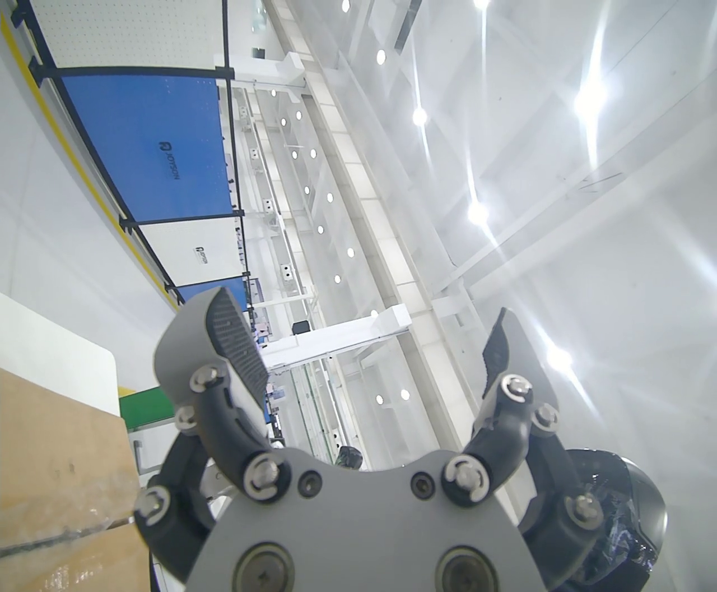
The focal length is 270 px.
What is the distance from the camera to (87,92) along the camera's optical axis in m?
1.51

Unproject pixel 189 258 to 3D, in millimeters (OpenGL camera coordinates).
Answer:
(-2168, 451, -3203)

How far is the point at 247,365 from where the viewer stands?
0.10 metres

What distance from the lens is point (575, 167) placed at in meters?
3.08

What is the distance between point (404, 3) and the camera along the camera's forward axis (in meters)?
4.16

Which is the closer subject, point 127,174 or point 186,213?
point 127,174

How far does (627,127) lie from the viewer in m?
2.61

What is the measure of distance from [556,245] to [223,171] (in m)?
4.00

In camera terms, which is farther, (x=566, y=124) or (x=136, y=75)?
(x=566, y=124)

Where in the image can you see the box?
(56, 449)

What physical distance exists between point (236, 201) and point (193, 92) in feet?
3.51

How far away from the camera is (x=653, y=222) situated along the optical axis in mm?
2643

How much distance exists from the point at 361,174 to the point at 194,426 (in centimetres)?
628.4

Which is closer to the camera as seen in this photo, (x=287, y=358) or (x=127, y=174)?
(x=127, y=174)

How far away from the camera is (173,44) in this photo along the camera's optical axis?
146.1 cm

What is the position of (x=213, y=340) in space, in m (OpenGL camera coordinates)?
(-0.049, -0.014, -0.083)

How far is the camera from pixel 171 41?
4.736 ft

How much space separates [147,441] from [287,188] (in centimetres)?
682.4
